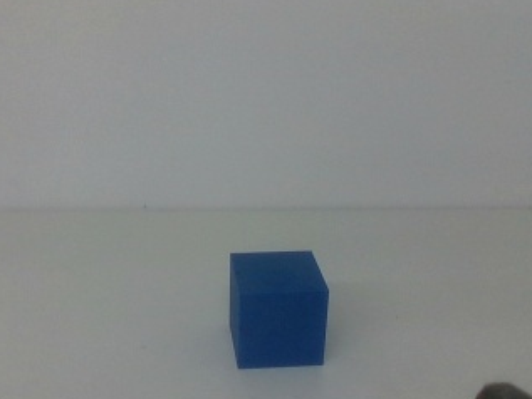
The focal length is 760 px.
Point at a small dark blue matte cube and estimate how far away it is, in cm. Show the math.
Pixel: (279, 294)
Edges: (279, 252), (279, 366)
Size in the image = 366 - 252 = 114 px
Physical size ≈ 6.7 cm
Depth = focal length × physical size / size in the image = 760 × 6.7 / 114 = 44.7 cm
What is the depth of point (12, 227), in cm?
62.4
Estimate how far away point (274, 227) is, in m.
0.62
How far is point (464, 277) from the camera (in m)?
0.54
